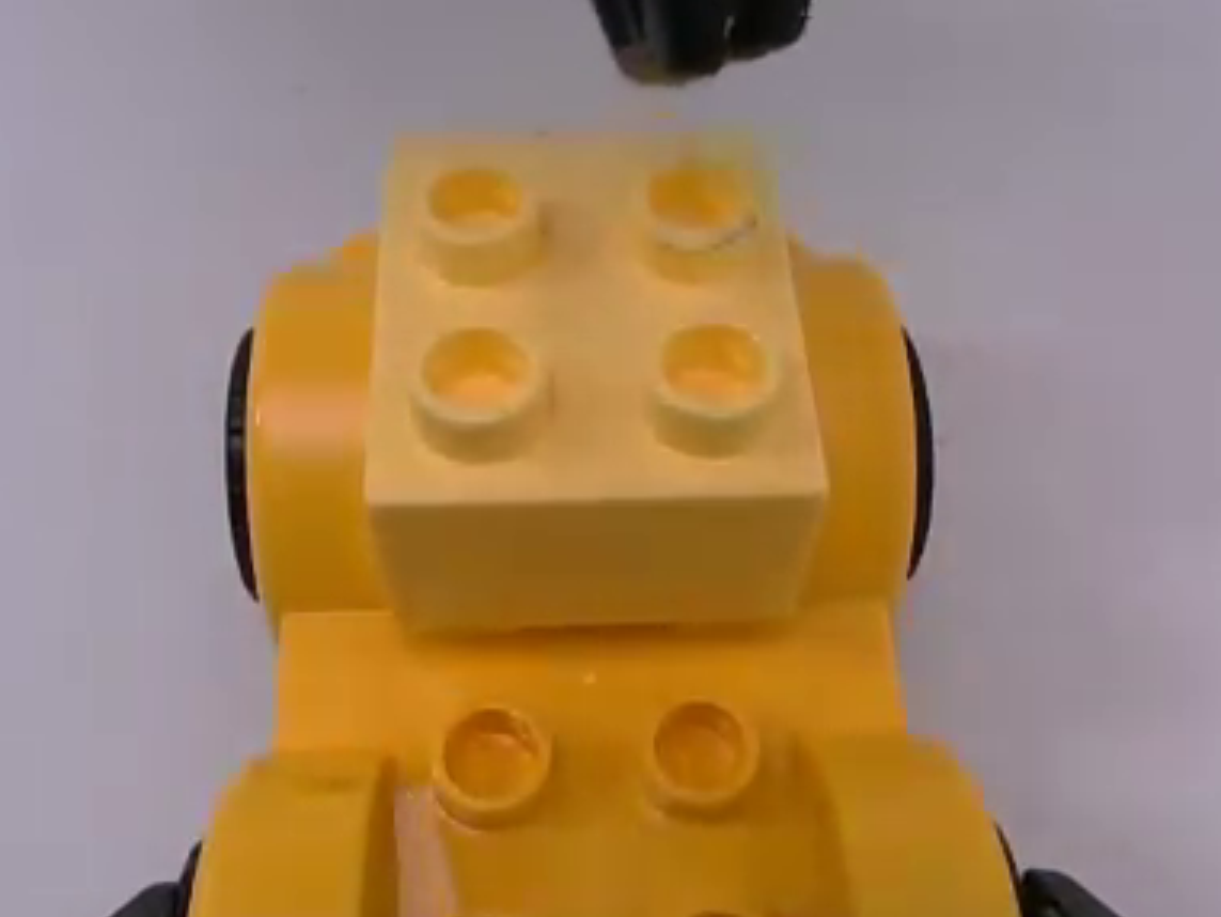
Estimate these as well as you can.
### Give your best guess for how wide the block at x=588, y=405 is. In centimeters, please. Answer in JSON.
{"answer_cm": 3}

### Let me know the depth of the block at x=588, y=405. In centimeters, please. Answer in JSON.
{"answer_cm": 9}

